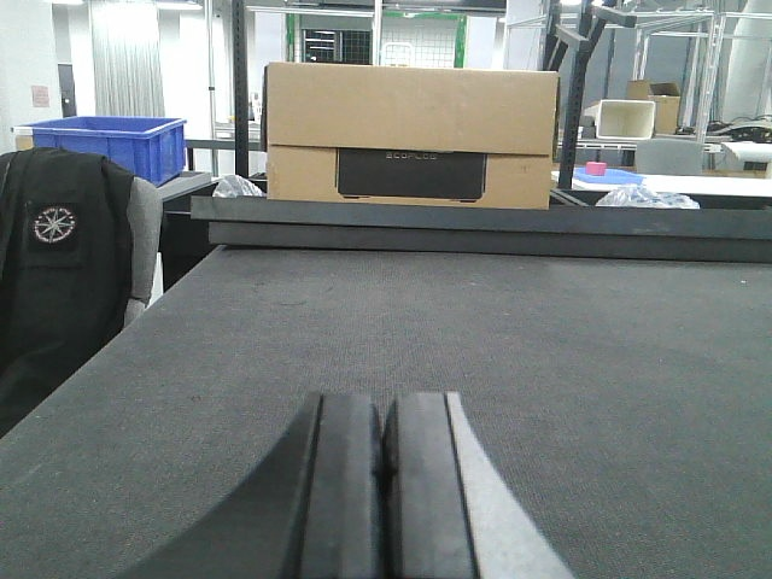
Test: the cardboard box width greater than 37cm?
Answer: no
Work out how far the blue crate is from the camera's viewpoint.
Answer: The blue crate lies at roughly 139.1cm from the camera.
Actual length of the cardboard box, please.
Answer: End to end, the cardboard box spans about 45.1cm.
